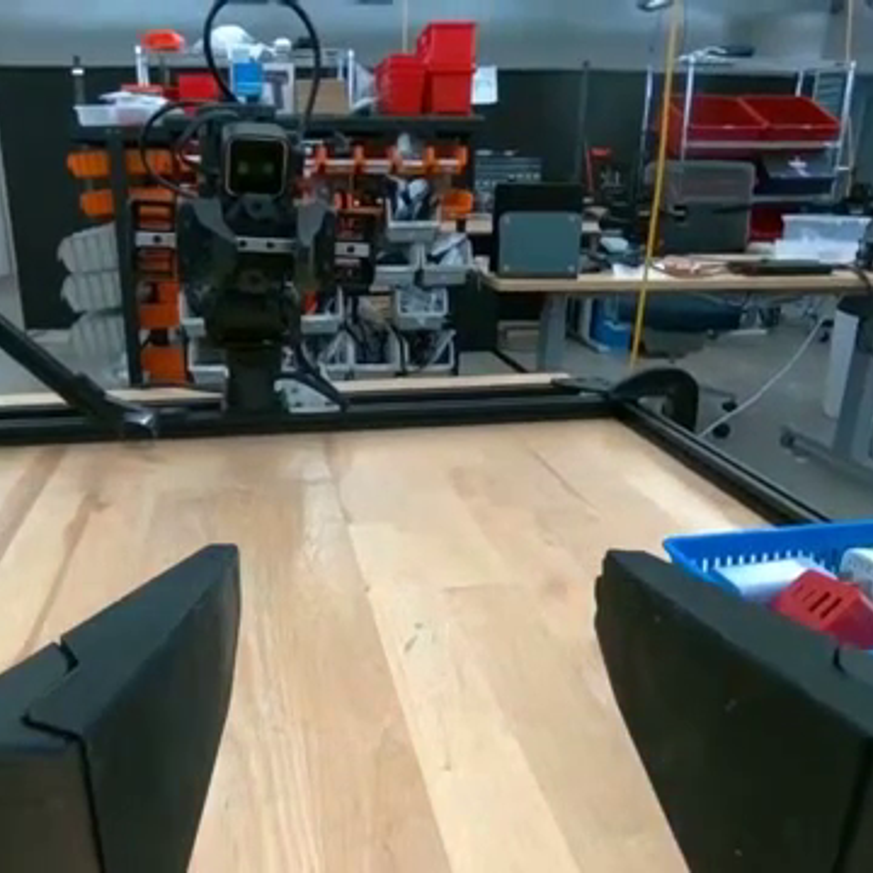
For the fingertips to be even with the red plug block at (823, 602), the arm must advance 8.2 in.
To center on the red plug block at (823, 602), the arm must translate right.
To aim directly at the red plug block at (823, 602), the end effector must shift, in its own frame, down.
